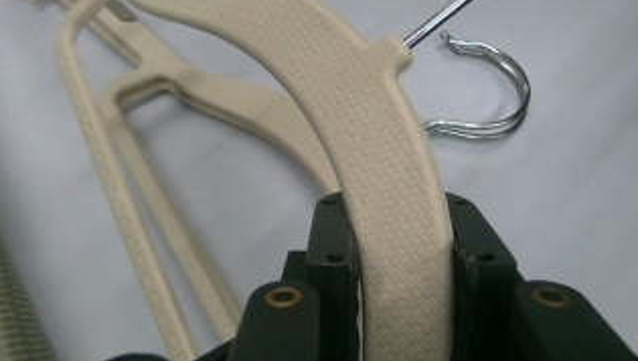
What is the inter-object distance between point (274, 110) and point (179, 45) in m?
0.053

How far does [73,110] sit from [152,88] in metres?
0.029

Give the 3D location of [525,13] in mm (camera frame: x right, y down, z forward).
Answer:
(98, -79, 205)

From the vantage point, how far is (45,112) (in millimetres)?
171

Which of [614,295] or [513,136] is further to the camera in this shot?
[513,136]

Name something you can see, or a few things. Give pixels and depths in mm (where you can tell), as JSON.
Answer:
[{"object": "top hanger", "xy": [375, 153]}, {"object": "hook", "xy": [527, 92], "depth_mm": 182}]

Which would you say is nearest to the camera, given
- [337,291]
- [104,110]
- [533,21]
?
[337,291]

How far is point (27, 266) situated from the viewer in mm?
144

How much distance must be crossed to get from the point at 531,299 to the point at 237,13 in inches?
2.93

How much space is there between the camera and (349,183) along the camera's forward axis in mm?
81

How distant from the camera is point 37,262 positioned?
145 millimetres

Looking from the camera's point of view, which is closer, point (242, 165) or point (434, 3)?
point (242, 165)

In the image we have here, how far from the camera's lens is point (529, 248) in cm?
15.2

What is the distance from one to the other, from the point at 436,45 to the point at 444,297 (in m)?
0.146

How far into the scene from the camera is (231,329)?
0.438 ft

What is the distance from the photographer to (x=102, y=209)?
15.4 cm

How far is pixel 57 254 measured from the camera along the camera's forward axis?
0.480 ft

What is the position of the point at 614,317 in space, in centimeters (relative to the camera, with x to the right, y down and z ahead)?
(10.1, 4.7, 14.2)
